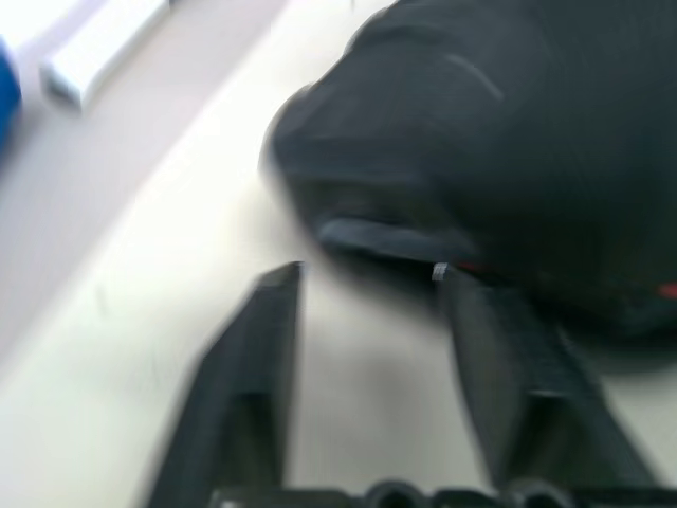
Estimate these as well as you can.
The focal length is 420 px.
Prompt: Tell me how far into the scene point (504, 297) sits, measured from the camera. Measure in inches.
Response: 2.9 inches or so.

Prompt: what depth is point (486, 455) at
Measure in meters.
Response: Maybe 0.077 meters.

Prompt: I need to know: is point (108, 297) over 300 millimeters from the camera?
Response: nope

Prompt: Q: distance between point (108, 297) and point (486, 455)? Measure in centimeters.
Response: I'd say 13.4 centimeters.

